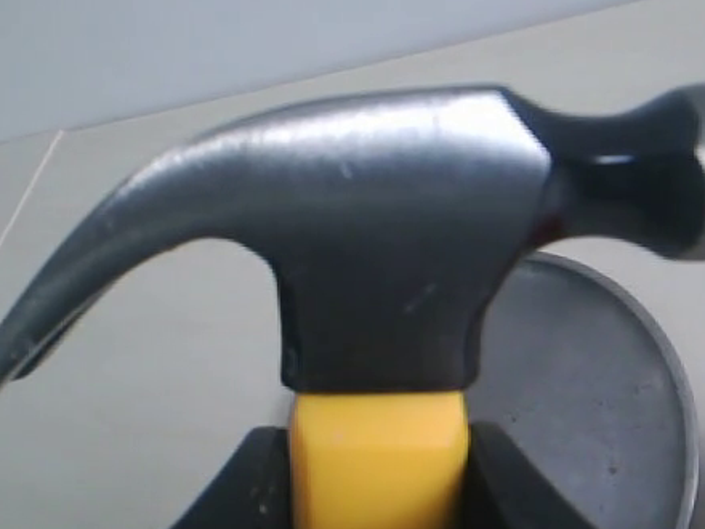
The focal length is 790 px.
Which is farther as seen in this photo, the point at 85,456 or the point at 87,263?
the point at 85,456

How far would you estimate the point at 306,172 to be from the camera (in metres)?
0.092

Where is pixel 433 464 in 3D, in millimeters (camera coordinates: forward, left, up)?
(100, -10, -25)

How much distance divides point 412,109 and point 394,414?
3.8cm

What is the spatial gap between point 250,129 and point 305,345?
27 millimetres

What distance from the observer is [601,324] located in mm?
343

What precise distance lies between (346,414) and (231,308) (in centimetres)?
43.0

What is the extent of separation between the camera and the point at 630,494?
0.996 feet

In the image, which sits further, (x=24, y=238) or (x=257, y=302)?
(x=24, y=238)

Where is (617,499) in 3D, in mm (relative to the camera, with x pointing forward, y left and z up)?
(307, -103, -91)

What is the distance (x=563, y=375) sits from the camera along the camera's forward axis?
34.6 centimetres

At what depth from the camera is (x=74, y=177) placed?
30.35 inches

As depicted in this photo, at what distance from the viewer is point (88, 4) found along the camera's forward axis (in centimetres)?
62.4

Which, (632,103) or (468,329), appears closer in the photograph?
(468,329)

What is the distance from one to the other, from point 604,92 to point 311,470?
37.1cm

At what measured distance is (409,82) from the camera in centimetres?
53.2

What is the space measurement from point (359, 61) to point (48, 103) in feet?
1.255

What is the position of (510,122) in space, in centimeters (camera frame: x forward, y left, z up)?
(9.2, -1.8, 1.6)

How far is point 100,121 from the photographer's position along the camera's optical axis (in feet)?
2.607

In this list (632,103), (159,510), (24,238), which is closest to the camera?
(632,103)

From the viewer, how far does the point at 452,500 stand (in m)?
0.102

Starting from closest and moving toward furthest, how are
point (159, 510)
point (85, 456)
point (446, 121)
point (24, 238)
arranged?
point (446, 121)
point (159, 510)
point (85, 456)
point (24, 238)

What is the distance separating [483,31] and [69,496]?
40.5 centimetres
